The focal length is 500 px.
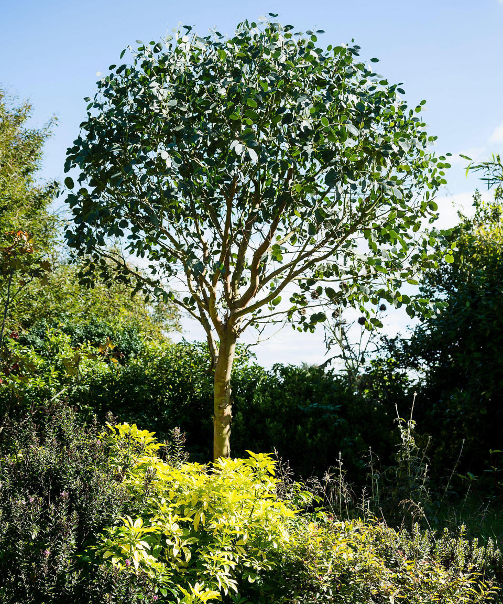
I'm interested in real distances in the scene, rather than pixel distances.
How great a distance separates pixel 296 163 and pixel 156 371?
3936 mm

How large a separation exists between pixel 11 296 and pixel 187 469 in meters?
7.30

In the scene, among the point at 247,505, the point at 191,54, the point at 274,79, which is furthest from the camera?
the point at 191,54

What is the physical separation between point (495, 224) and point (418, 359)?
3.38 meters

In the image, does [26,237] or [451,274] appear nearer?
[26,237]

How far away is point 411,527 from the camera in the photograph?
435 cm

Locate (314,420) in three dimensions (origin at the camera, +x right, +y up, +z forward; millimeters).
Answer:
(779, -1458, 6148)

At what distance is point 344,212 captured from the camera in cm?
414

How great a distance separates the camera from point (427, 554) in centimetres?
287

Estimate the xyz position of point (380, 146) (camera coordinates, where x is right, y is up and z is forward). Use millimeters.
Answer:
(992, 1198, 3844)

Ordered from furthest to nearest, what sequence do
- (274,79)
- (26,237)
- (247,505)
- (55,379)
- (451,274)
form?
(451,274) > (55,379) > (26,237) > (274,79) > (247,505)

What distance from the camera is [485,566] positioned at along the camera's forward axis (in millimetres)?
2893

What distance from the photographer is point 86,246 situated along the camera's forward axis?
171 inches

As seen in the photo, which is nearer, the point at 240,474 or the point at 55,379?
the point at 240,474

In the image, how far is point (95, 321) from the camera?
11516 mm

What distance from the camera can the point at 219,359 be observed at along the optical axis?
453cm

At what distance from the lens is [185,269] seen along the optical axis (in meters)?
4.13

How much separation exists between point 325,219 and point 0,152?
893 cm

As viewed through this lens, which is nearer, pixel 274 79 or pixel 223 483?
pixel 223 483

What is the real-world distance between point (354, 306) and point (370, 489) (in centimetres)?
211

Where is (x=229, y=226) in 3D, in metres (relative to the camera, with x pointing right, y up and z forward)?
(-0.20, 0.67, 4.40)

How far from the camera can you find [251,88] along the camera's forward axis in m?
3.62

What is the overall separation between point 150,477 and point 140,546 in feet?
2.01
